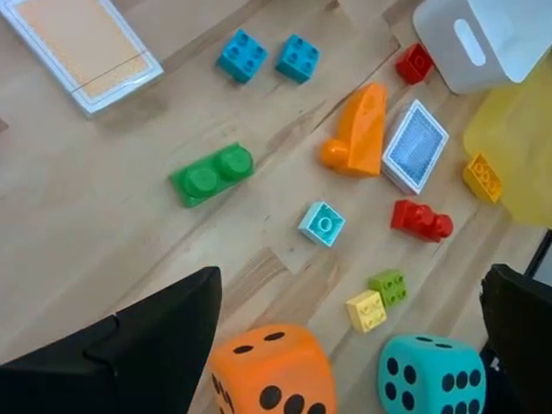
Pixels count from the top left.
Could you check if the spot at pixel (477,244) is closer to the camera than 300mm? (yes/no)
no
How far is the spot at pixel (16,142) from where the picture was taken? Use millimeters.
That's 292mm.
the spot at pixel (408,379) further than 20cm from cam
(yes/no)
yes
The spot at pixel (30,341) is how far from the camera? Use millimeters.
That's 289mm.
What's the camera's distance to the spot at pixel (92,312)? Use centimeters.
The depth is 30.5cm.
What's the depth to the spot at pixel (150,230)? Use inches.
12.8in, roughly.
